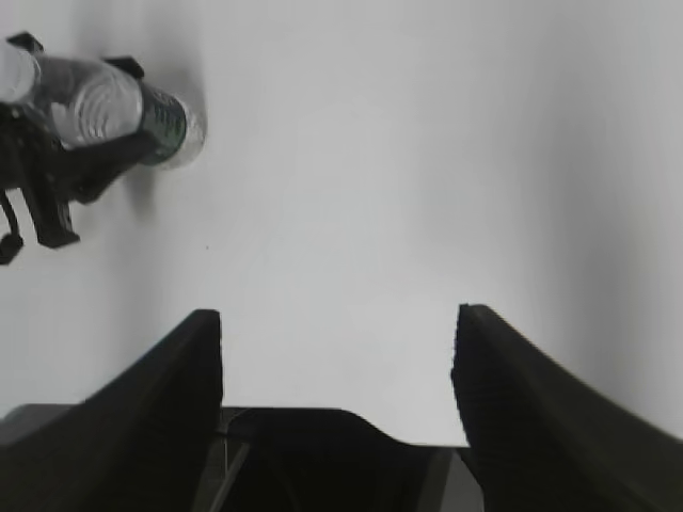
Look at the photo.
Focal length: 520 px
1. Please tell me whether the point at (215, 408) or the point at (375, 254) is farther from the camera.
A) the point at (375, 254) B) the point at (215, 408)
A)
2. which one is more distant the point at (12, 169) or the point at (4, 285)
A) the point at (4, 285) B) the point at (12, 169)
A)
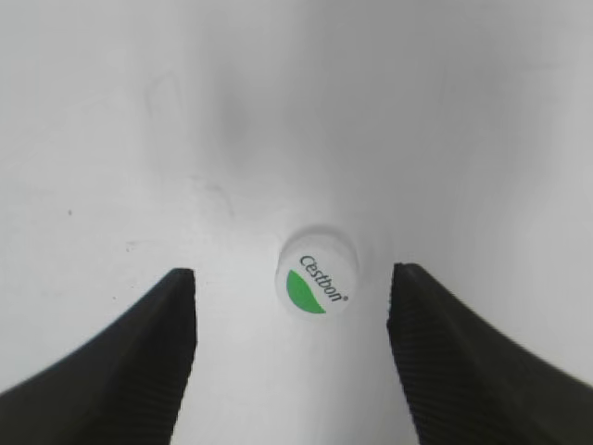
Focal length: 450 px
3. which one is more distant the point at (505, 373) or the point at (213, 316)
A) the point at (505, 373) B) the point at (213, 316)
B)
